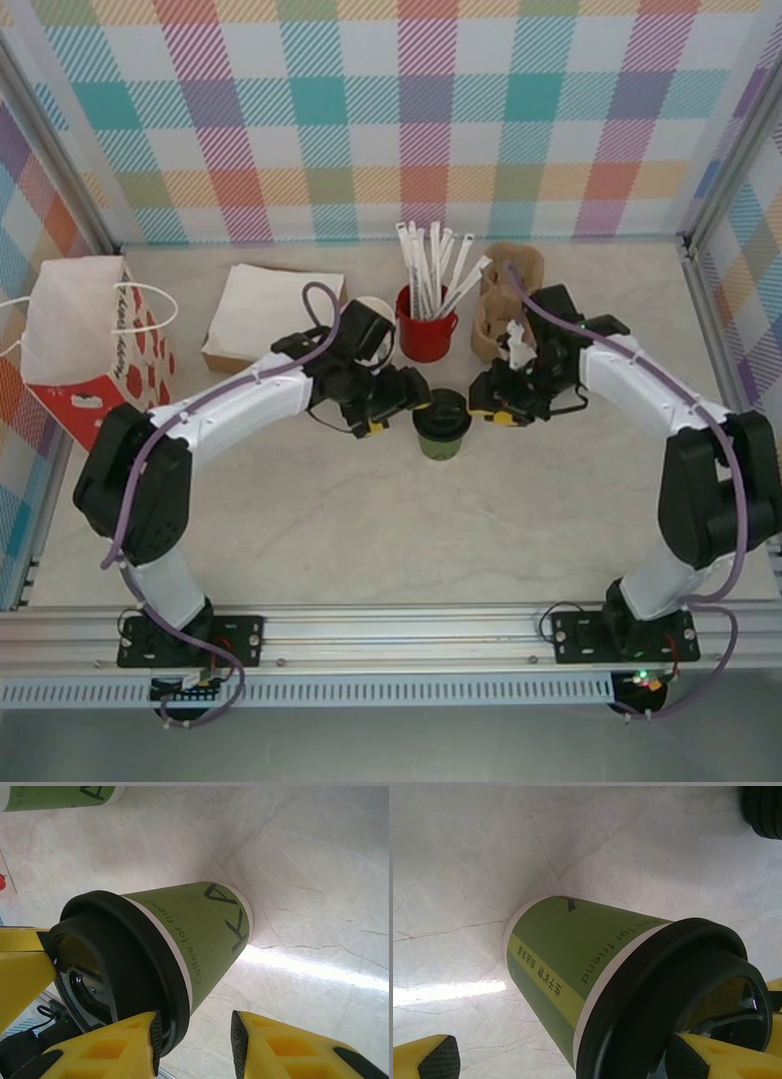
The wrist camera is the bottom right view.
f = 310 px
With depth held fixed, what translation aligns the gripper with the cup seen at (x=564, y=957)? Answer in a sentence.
Shift 1 millimetre right and 9 millimetres up.
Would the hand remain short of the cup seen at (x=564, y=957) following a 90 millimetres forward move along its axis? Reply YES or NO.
NO.
